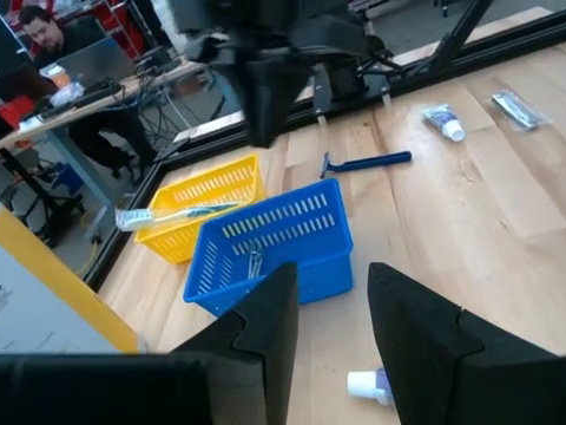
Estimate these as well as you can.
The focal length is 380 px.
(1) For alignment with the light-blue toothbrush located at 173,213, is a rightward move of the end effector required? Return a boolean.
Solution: false
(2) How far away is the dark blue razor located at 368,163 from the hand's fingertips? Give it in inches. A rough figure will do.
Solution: That's about 15 inches.
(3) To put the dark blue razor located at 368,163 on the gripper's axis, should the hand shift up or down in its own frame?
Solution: You'd move down.
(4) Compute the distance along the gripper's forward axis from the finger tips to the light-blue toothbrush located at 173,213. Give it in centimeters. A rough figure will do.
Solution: 34 centimeters.
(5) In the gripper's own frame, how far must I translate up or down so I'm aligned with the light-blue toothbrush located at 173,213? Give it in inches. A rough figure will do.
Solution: The gripper should go 4 inches down.
